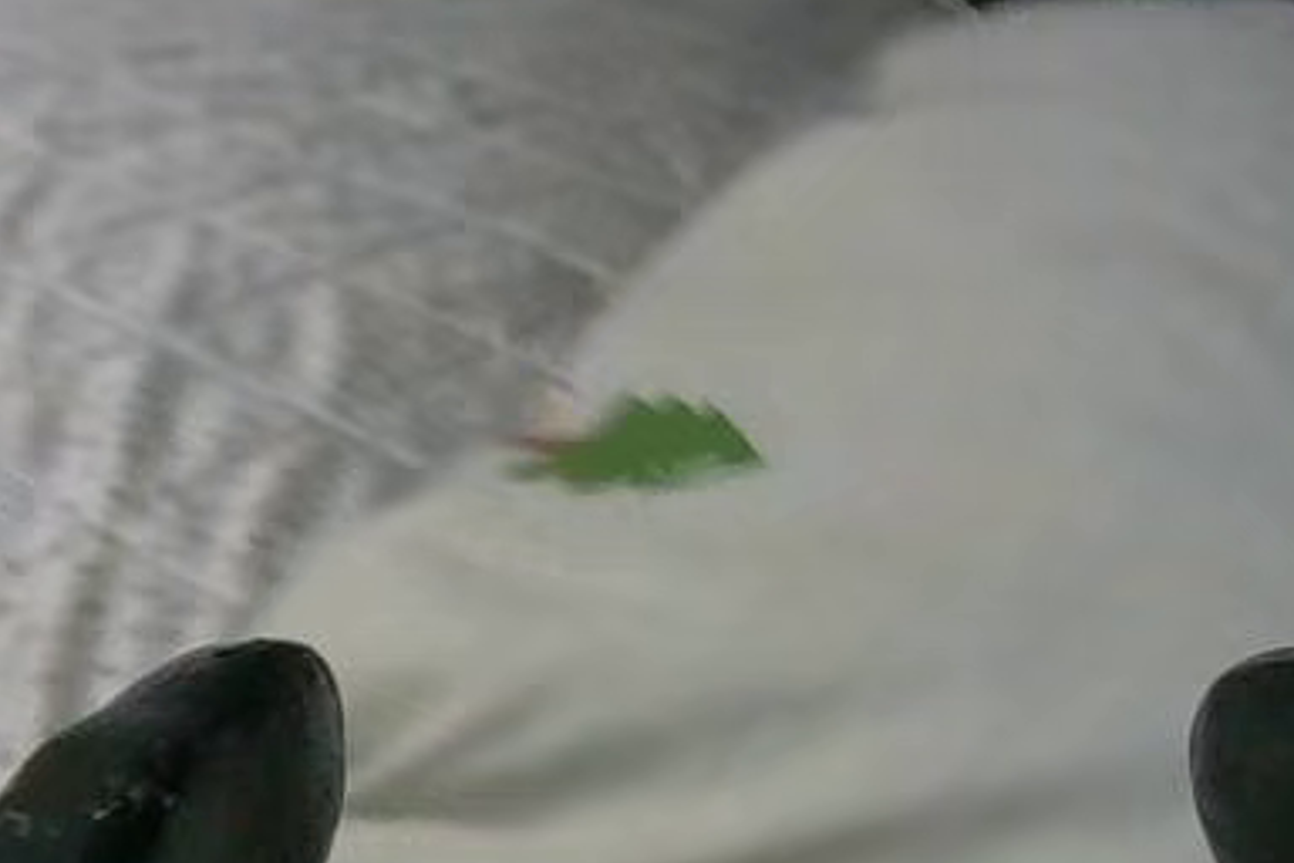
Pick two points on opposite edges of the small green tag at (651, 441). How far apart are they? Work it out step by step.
Physical size ≈ 4.5 cm
Edges: (532, 447), (745, 437)
Size in the image = √((745 - 532)² + (447 - 437)²) = 213 px
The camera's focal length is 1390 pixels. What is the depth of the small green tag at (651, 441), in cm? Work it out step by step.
Distance from the camera = focal length × physical size / size in the image = 1390 × 4.5 / 213 = 29.4 cm
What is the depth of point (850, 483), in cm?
25.3
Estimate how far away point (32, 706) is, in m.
0.38
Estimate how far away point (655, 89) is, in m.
0.85
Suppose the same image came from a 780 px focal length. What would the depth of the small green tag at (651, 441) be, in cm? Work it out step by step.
Distance from the camera = focal length × physical size / size in the image = 780 × 4.5 / 213 = 16.5 cm
